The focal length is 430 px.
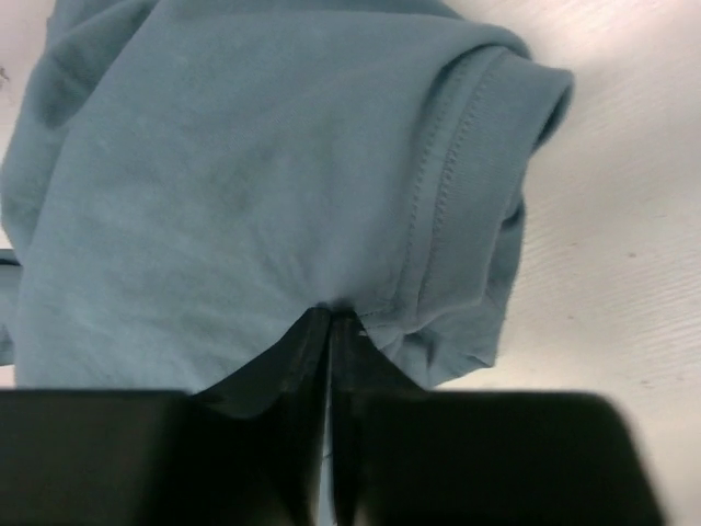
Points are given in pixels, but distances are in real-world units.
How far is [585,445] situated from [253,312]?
0.129m

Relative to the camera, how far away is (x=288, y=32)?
0.127 metres

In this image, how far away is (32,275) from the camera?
6.20 inches

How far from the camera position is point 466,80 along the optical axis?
118 millimetres

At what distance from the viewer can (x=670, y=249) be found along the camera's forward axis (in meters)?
0.186

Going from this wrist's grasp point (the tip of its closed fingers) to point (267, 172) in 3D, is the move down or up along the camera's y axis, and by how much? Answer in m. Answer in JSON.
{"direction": "up", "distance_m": 0.047}

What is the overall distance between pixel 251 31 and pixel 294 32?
14 mm

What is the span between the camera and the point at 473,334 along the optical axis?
20.0 cm

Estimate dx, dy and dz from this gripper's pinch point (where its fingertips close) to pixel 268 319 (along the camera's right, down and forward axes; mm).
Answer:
(-22, 0, 1)

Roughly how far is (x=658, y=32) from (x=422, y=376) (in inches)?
6.97

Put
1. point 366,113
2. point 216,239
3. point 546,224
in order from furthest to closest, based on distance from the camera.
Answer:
point 546,224, point 216,239, point 366,113

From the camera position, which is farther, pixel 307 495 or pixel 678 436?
pixel 678 436

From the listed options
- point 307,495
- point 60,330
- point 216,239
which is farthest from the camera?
point 60,330

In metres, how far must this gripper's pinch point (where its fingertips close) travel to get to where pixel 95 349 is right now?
0.096

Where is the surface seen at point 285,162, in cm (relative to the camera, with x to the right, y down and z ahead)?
(-1.8, -3.2, 12.9)

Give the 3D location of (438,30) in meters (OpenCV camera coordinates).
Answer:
(0.026, -0.068, 0.121)

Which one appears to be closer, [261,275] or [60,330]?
[261,275]

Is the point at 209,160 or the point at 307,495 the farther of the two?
the point at 209,160

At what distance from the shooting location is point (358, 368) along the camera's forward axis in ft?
0.296

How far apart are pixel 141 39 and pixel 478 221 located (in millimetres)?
120

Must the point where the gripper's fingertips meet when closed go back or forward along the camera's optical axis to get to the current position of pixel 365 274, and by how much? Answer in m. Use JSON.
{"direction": "back", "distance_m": 0.019}

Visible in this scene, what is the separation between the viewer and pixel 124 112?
13.6 centimetres

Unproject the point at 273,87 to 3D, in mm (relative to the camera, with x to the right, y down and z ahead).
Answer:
(-22, -55, 128)

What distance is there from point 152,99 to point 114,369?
0.106 meters

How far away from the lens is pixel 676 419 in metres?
0.222

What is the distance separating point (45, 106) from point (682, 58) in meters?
0.226

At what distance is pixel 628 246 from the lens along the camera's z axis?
18.9cm
